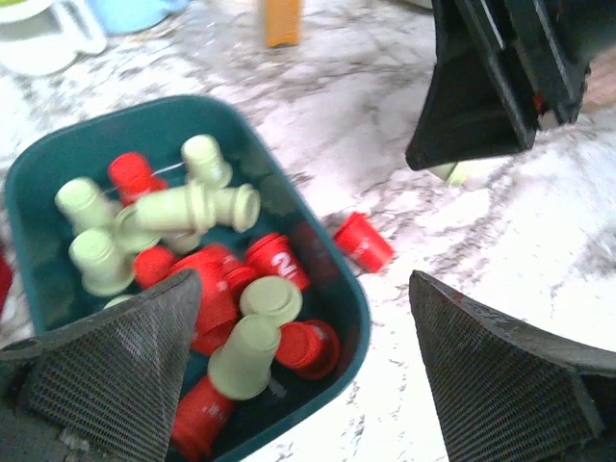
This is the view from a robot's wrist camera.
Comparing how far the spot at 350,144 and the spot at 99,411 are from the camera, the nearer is the spot at 99,411.
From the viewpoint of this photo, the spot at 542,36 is 16 cm away.
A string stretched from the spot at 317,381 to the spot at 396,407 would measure 6 cm.
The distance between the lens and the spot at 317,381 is 24 cm.
